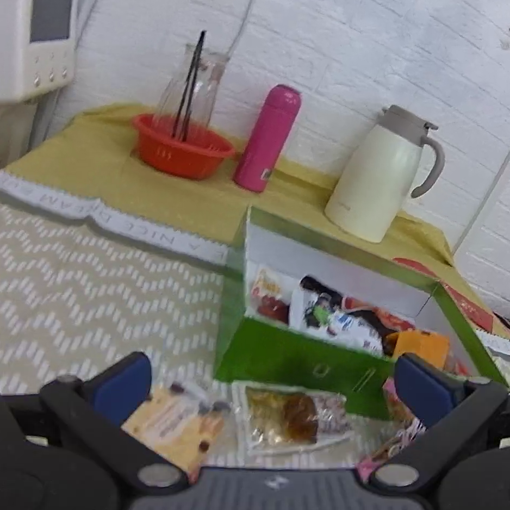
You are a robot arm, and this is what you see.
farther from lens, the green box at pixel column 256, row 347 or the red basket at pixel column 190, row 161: the red basket
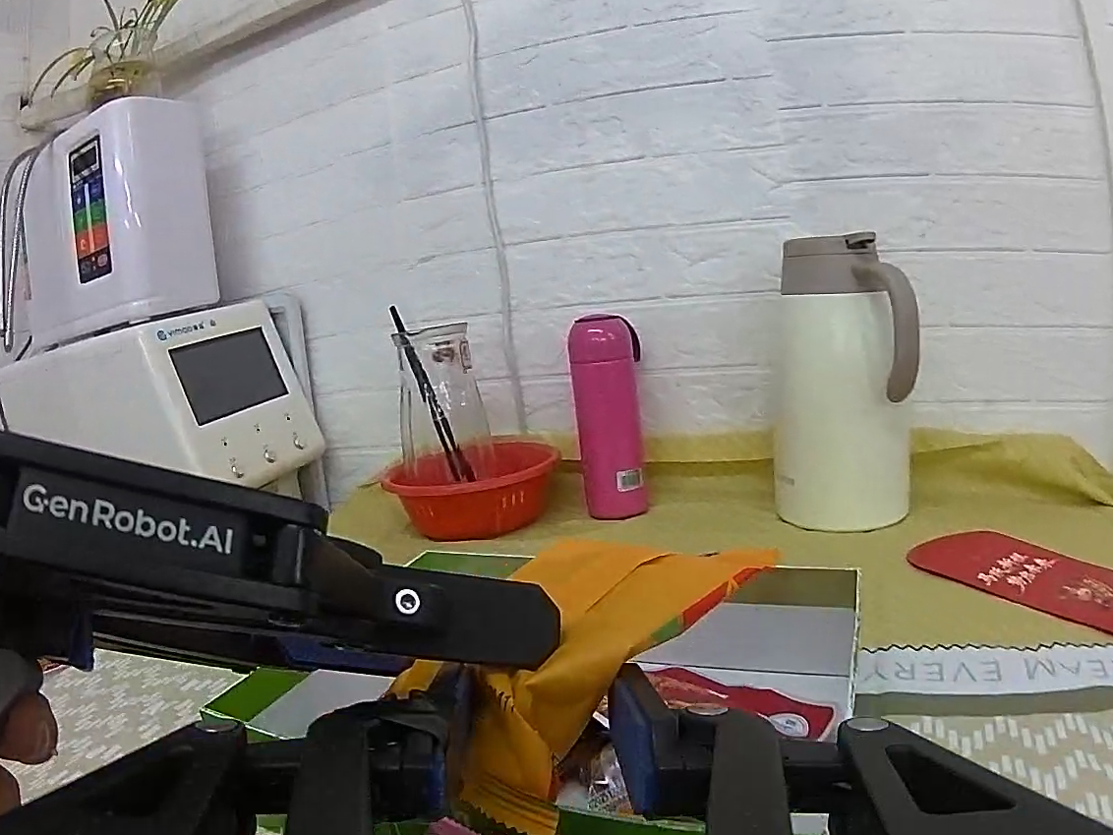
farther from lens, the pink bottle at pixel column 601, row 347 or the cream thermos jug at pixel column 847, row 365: the pink bottle
